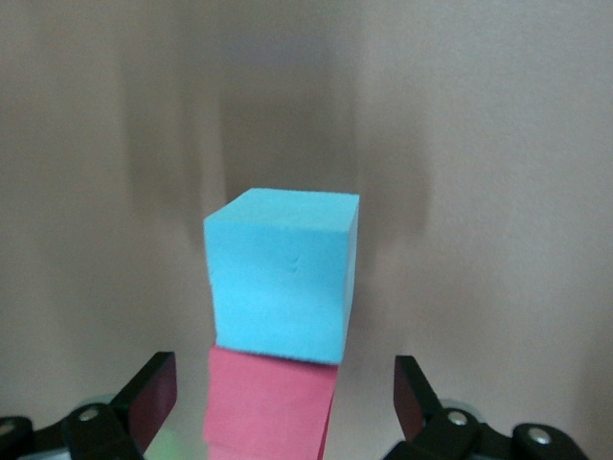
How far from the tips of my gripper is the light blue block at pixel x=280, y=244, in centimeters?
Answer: Approx. 6.5 cm.
